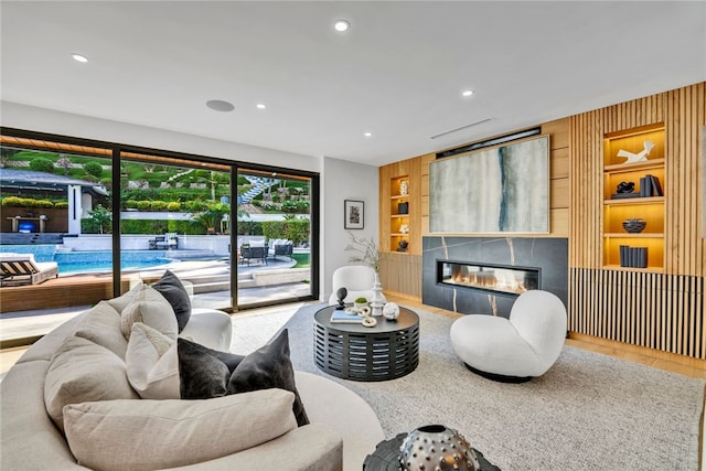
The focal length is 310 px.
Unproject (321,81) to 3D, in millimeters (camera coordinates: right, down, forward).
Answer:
(-284, -1395, 2840)

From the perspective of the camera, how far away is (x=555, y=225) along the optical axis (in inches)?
154

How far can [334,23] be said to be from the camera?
6.82 ft

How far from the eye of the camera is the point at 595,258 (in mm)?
3561

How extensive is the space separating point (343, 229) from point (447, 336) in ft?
9.32

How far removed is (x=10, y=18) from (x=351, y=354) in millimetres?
3299

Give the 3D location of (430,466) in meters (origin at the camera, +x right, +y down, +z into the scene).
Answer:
(0.17, 0.50, 0.68)

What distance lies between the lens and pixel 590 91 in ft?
10.0

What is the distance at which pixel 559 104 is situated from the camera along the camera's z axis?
11.1ft

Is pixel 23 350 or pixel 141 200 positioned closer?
pixel 23 350

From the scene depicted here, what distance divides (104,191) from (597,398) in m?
5.48

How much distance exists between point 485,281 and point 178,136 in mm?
4913

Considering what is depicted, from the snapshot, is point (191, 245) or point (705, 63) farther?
point (191, 245)

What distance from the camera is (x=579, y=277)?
369cm

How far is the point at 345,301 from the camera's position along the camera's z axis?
396 cm

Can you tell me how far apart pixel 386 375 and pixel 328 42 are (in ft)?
8.67

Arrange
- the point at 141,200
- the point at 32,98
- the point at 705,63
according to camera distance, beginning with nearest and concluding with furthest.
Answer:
the point at 705,63
the point at 32,98
the point at 141,200

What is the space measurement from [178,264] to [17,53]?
2.75 m

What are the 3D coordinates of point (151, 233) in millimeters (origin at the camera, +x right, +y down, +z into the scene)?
(-2720, -30, 4246)

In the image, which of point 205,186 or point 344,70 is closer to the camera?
point 344,70

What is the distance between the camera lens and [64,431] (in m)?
0.84

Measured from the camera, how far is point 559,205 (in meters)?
3.88

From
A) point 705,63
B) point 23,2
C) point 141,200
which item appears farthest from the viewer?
point 141,200
